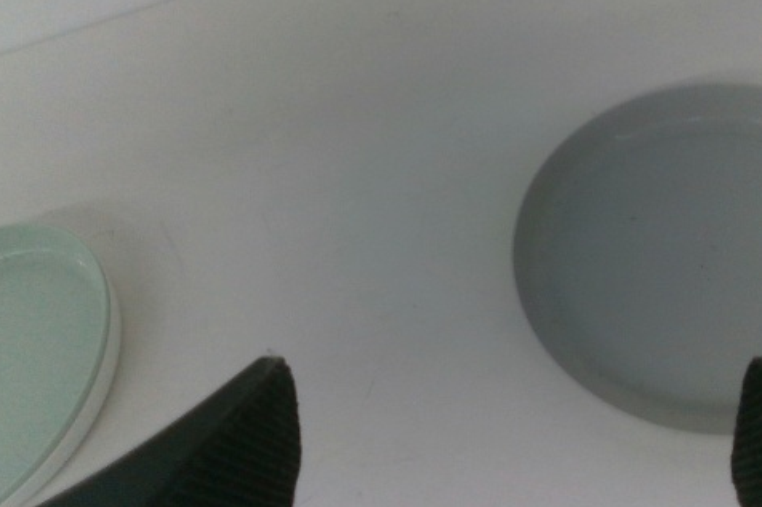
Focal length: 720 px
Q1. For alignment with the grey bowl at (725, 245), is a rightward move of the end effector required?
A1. Yes

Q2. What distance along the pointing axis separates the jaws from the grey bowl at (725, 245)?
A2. 9.1 inches

